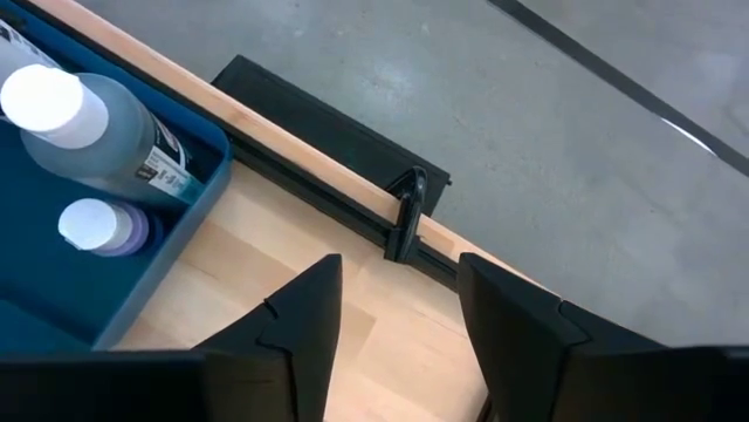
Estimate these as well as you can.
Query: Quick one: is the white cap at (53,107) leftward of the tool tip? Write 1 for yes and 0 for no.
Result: 1
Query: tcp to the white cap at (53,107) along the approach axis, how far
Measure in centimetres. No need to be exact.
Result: 5 centimetres.
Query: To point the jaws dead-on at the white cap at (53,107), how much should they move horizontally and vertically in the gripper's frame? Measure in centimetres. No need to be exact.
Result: 13 centimetres to the left; 4 centimetres up.
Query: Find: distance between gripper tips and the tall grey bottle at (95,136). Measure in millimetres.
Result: 142 millimetres.
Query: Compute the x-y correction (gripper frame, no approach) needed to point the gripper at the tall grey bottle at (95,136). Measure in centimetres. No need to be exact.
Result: 13 centimetres to the left; 3 centimetres up.
